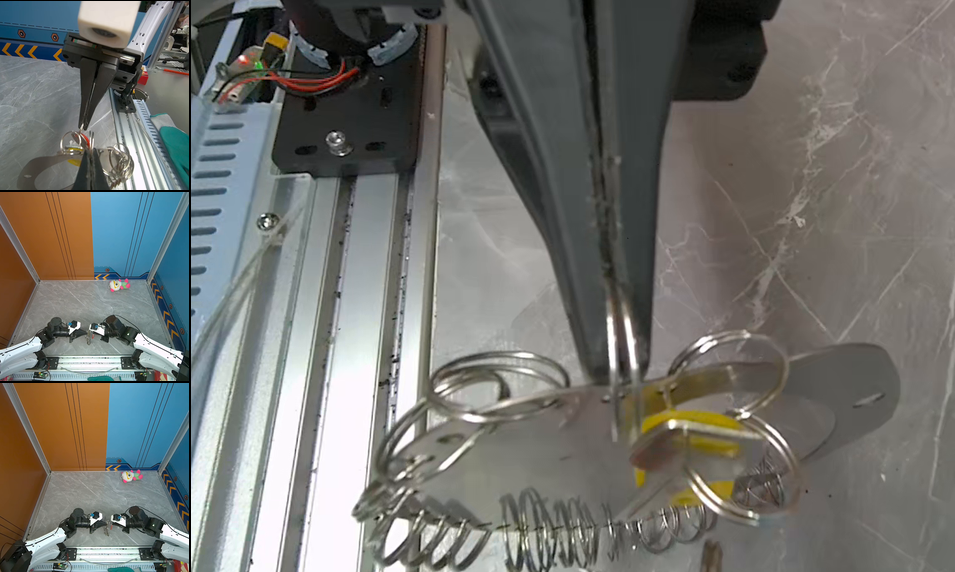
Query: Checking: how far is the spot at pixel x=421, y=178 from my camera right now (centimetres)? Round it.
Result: 34 centimeters
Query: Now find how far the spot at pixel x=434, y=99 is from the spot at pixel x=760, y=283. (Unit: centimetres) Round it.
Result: 22 centimeters
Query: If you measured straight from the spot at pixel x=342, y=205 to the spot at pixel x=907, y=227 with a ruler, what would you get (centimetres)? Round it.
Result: 31 centimeters
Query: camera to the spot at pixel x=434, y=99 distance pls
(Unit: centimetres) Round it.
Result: 37 centimeters
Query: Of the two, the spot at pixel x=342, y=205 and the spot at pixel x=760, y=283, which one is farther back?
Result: The spot at pixel x=342, y=205
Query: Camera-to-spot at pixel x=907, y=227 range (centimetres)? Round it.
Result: 29 centimeters
